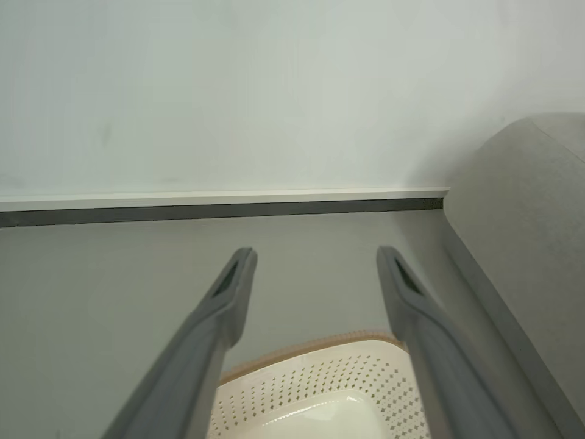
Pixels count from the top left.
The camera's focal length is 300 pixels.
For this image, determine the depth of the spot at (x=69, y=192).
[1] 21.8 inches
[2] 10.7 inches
1
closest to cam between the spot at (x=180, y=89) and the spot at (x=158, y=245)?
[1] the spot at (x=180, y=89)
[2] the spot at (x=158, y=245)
1
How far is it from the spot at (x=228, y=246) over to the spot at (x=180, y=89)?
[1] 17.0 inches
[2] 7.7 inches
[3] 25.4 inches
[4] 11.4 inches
4
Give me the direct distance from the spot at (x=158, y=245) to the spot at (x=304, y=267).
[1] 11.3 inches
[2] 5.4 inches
1
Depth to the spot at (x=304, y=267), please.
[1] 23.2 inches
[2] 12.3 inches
1
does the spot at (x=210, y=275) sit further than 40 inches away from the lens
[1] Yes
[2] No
2
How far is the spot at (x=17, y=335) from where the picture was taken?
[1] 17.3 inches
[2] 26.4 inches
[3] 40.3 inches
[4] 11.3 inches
1
